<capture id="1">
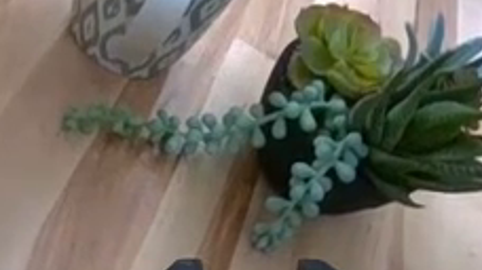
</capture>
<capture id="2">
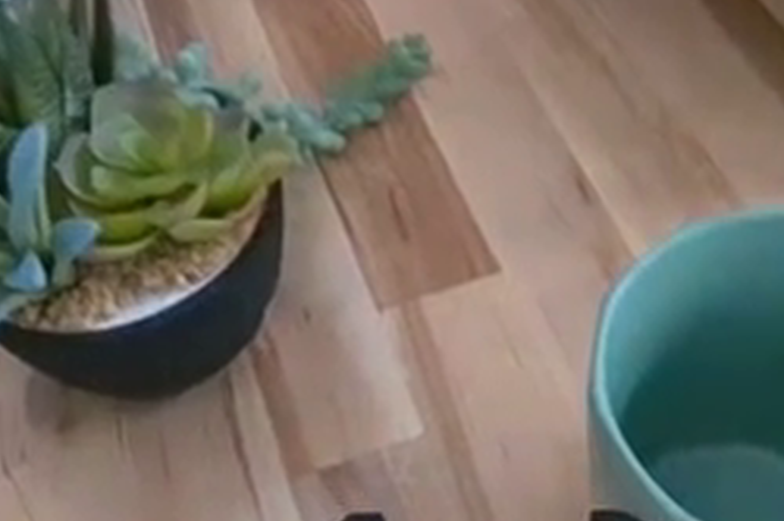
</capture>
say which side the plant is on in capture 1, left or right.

Right.

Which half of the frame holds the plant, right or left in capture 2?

Left.

